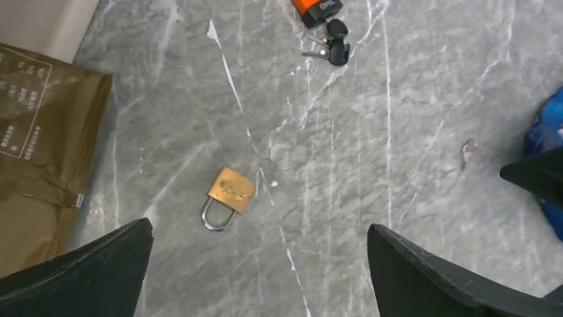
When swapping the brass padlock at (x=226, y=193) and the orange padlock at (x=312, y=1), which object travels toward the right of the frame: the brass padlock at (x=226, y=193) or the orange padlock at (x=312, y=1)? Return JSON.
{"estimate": "the brass padlock"}

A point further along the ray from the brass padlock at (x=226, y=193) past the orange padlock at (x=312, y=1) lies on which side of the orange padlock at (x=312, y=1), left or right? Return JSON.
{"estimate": "right"}

